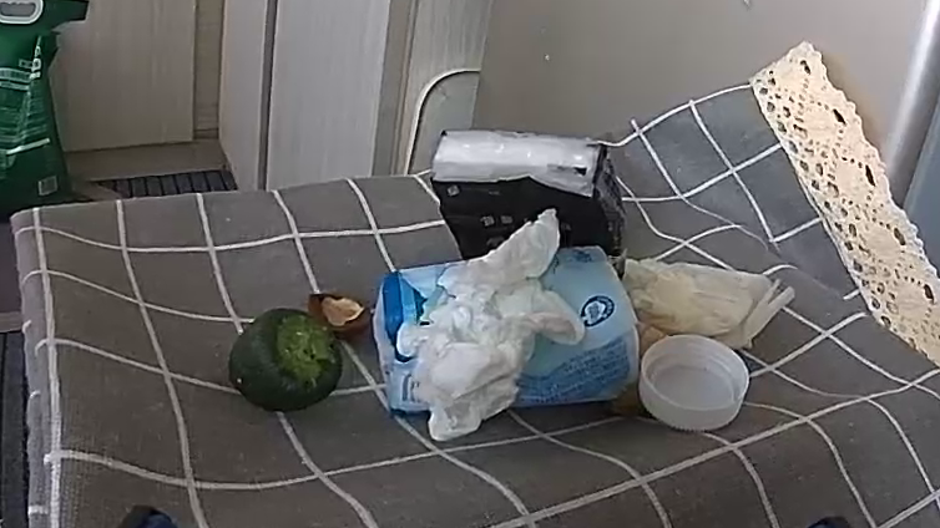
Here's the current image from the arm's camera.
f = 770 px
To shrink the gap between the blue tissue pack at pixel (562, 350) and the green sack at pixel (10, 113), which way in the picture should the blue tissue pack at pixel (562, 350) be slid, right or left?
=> left
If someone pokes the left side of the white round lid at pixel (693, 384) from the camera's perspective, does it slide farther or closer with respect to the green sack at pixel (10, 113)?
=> farther
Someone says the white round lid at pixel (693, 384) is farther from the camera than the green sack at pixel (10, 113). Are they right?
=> no
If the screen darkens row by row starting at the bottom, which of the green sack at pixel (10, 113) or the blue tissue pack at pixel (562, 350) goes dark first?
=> the blue tissue pack
